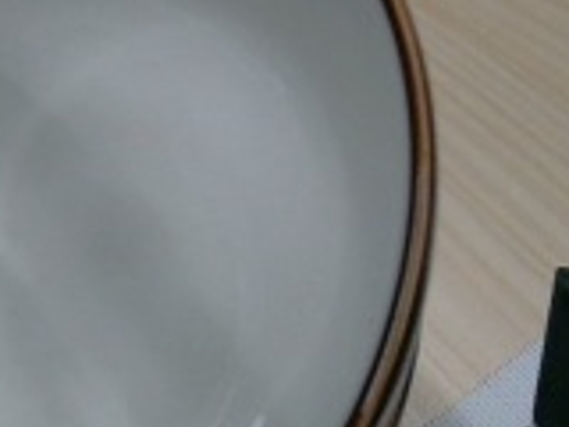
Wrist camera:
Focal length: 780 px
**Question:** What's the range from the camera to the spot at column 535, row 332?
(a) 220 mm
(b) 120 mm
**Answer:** (a) 220 mm

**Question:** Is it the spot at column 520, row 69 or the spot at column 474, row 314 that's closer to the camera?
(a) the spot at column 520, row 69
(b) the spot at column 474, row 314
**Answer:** (b) the spot at column 474, row 314

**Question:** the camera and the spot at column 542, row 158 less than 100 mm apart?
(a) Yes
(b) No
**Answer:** (b) No

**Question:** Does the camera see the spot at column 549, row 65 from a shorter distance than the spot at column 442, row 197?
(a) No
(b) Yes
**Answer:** (a) No

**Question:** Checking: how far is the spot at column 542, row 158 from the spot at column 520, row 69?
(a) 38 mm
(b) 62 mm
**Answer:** (a) 38 mm

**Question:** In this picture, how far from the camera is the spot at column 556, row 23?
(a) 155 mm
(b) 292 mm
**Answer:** (b) 292 mm

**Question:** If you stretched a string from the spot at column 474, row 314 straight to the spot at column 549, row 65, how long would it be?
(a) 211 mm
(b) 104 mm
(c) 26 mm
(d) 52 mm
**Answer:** (b) 104 mm

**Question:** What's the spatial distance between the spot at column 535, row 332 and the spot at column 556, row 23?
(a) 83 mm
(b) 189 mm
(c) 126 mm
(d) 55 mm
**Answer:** (c) 126 mm

